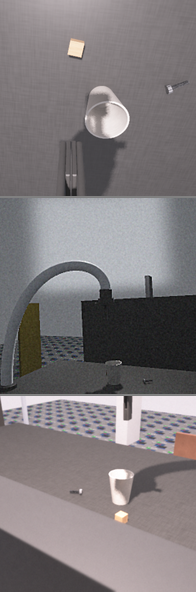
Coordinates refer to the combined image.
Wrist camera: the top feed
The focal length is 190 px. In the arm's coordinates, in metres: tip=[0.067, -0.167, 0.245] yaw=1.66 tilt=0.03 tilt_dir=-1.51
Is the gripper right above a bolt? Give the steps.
Bolt: pixel (175, 86)
Spot straight below the gripper: (76, 53)
Gap right in the picture ≈ 0.198 m
Gap up in the picture ≈ -0.063 m
Picture right, in the arm's axes = (cos(yaw), sin(yaw)) = (cos(1.66), sin(1.66)) = (-0.089, 0.996)
Picture up, in the arm's axes = (-sin(yaw), cos(yaw)) = (-0.996, -0.089)
Move = gap right × picture right + gap up × picture up = 0.198 × (-0.089, 0.996) + (-0.063) × (-0.996, -0.089) = (0.045, 0.203) m
Goal = tip + move = (0.067, -0.167) + (0.045, 0.203) = (0.112, 0.036) m
Distance to move = √(0.045² + 0.203²) = 0.208 m
Lined up (within 0.02 m)? 0.208 ≥ 0.02, so no
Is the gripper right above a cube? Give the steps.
Cube: pixel (75, 47)
Spot straight below the gripper: (76, 53)
Gap right in the picture ≈ -0.001 m
Gap up in the picture ≈ 0.016 m
Picture right, in the arm's axes = (cos(yaw), sin(yaw)) = (cos(1.66), sin(1.66)) = (-0.089, 0.996)
Picture up, in the arm's axes = (-sin(yaw), cos(yaw)) = (-0.996, -0.089)
Move = gap right × picture right + gap up × picture up = -0.001 × (-0.089, 0.996) + 0.016 × (-0.996, -0.089) = (-0.016, -0.002) m
Goal = tip + move = (0.067, -0.167) + (-0.016, -0.002) = (0.051, -0.169) m
Distance to move = √((-0.016)² + (-0.002)²) = 0.016 m
Lined up (within 0.02 m)? 0.016 < 0.02, so yes
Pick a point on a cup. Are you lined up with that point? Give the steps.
Cup: pixel (105, 114)
Spot straight below the gripper: (76, 53)
Gap right in the picture ≈ 0.063 m
Gap up in the picture ≈ -0.120 m
Picture right, in the arm's axes = (cos(yaw), sin(yaw)) = (cos(1.66), sin(1.66)) = (-0.089, 0.996)
Picture up, in the arm's axes = (-sin(yaw), cos(yaw)) = (-0.996, -0.089)
Move = gap right × picture right + gap up × picture up = 0.063 × (-0.089, 0.996) + (-0.120) × (-0.996, -0.089) = (0.114, 0.073) m
Goal = tip + move = (0.067, -0.167) + (0.114, 0.073) = (0.181, -0.094) m
Distance to move = √(0.114² + 0.073²) = 0.135 m
Lined up (within 0.02 m)? 0.135 ≥ 0.02, so no
